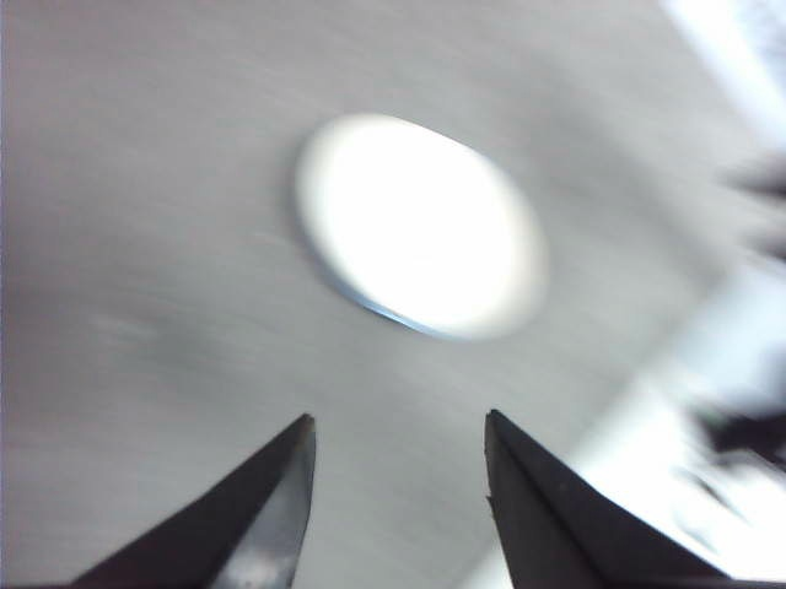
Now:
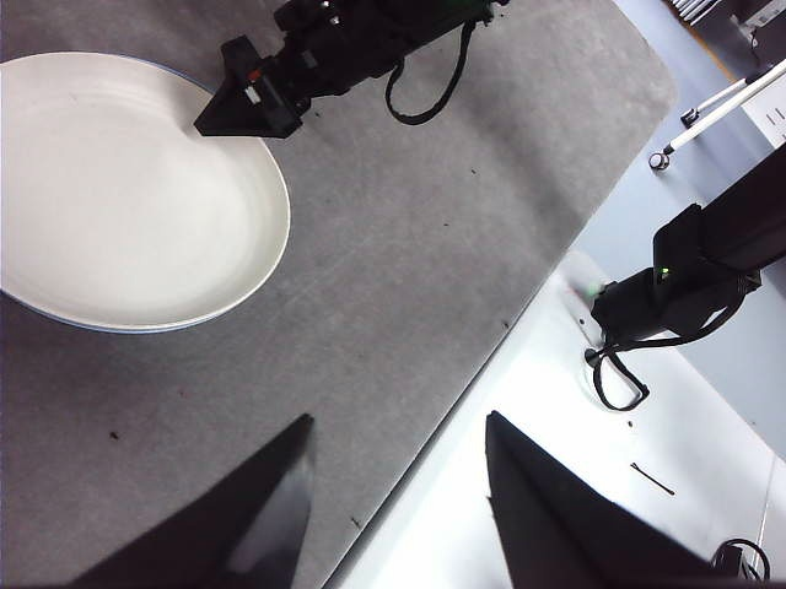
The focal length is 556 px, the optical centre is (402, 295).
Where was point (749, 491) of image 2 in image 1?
out of view
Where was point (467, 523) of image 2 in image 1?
out of view
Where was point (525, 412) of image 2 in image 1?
hidden
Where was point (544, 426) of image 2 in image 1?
hidden
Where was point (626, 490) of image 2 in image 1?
out of view
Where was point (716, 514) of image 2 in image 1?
out of view
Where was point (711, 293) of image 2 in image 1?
out of view
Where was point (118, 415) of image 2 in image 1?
hidden
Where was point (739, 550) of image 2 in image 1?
out of view
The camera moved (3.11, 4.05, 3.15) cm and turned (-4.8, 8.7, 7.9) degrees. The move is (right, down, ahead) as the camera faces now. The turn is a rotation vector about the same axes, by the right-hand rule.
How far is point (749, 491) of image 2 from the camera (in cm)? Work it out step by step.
Same point in image 1: out of view, so can't triangulate
Estimated depth ≈ 58.6 cm
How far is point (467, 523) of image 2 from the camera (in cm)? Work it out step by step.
Same point in image 1: out of view, so can't triangulate
Estimated depth ≈ 41.0 cm
